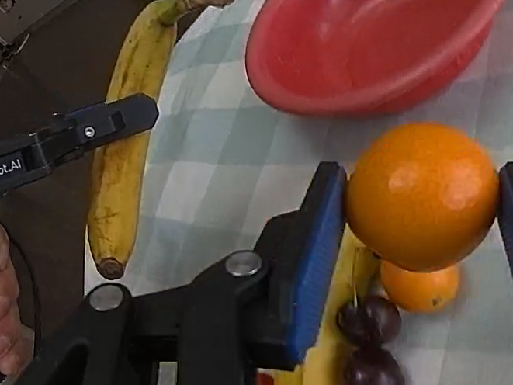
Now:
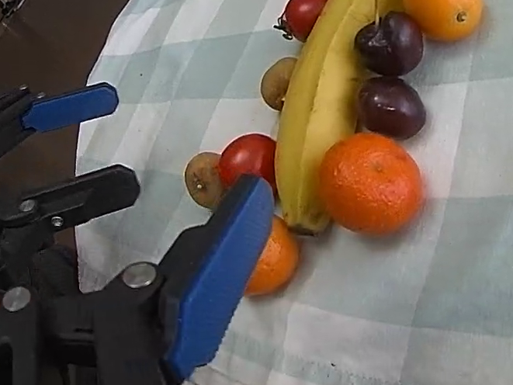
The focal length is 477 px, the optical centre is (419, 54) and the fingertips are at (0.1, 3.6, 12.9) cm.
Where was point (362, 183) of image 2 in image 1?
out of view
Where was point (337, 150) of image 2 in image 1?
out of view
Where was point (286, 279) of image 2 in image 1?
out of view
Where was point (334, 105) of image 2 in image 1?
[322, 371]
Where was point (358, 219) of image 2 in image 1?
out of view
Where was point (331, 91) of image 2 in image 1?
[319, 361]
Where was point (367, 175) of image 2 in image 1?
out of view
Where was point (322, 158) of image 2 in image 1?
out of view
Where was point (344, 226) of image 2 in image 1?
out of view
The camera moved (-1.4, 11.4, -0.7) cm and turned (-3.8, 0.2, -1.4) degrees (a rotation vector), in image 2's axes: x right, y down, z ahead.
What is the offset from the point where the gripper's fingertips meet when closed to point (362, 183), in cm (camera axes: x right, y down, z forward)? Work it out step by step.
Match in image 1: out of view, so can't triangulate
Depth ~ 16.4 cm
Right of the camera ~ -2.1 cm
Down from the camera ~ 4.6 cm
Offset = (right, down, depth) - fingertips = (-2.1, 4.6, 16.4) - (0.1, 3.6, 12.9) = (-2.2, 1.0, 3.5) cm
Between the fingers? no
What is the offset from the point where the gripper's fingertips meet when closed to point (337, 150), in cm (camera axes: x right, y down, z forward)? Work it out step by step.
Match in image 1: out of view, so can't triangulate
Depth ~ 17.5 cm
Right of the camera = (x - centre x) * depth / focal length = (337 - 419) * 17.5 / 477 = -3.0 cm
Down from the camera = (y - centre y) * depth / focal length = (150 - 54) * 17.5 / 477 = 3.5 cm
Offset = (right, down, depth) - fingertips = (-3.0, 3.5, 17.5) - (0.1, 3.6, 12.9) = (-3.1, -0.1, 4.6) cm
Between the fingers? no
